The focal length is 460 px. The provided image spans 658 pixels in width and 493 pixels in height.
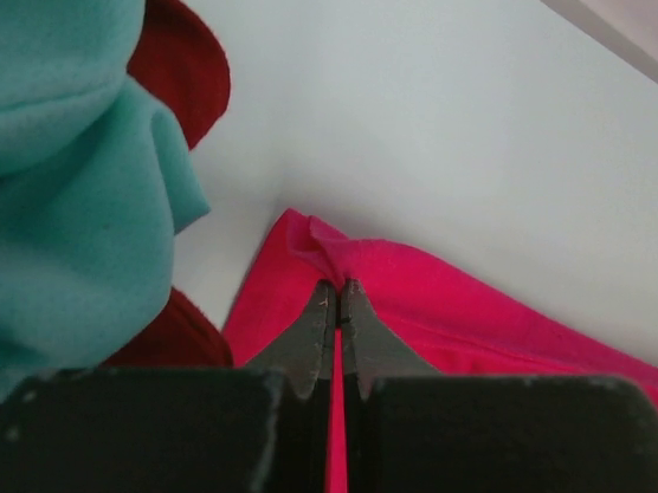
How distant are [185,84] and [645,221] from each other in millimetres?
369

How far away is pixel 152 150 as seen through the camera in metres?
0.07

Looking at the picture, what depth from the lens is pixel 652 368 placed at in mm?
335

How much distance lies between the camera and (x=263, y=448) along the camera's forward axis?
33 millimetres

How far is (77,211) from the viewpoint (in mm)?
66

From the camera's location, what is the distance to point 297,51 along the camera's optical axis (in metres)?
0.20

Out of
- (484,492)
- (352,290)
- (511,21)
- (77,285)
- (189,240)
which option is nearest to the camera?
(484,492)

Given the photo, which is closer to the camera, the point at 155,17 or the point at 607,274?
the point at 155,17

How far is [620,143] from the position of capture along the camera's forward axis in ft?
1.05

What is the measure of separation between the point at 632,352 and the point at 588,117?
179 mm

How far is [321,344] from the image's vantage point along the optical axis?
9.2cm

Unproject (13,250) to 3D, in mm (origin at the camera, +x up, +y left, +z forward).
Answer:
(0, 42, 63)

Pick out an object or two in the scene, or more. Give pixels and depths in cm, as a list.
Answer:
- teal shirt (56, 163): 6.5 cm
- maroon shirt (188, 71): 8.7 cm

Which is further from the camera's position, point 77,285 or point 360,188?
point 360,188

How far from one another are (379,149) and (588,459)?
200 millimetres

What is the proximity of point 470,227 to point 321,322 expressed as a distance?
0.556 feet

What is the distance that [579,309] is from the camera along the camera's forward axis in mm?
304

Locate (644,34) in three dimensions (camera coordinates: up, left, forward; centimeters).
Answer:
(16.0, -23.8, 33.5)
